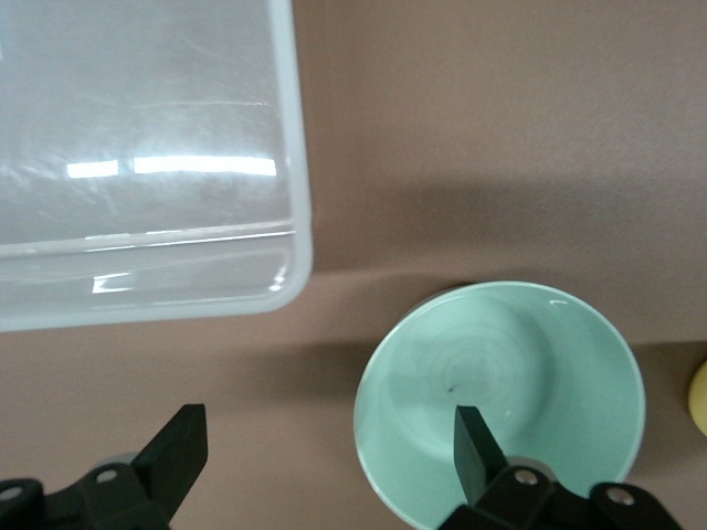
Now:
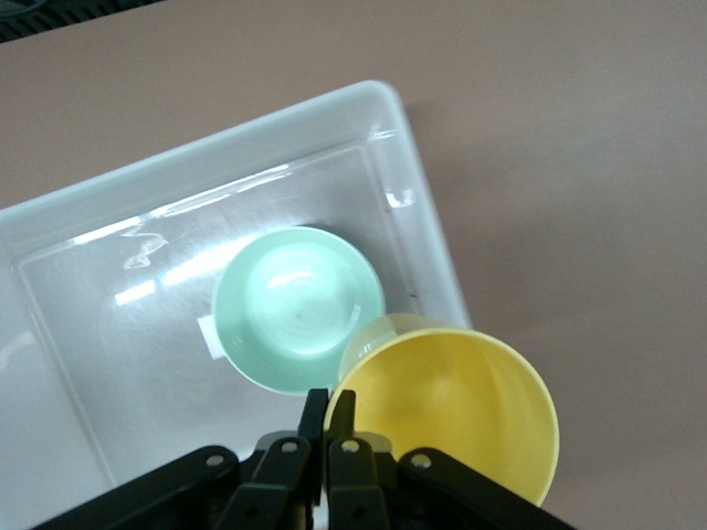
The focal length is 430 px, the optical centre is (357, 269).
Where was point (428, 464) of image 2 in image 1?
on the gripper
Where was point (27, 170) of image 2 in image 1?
out of view
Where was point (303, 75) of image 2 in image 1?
out of view
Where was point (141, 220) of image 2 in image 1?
out of view
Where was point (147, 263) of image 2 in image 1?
out of view
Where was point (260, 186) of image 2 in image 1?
out of view
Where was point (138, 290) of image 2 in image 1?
out of view
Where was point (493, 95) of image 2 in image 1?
out of view
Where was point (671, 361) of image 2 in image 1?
[683, 281]
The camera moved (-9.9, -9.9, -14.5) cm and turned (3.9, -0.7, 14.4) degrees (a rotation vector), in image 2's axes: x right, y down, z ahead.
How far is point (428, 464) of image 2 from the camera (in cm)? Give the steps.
Match in image 1: it moves with the camera, so can't triangulate
Depth ~ 10.8 cm
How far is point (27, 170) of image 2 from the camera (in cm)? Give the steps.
Match in image 1: out of view, so can't triangulate
Depth ~ 32.7 cm
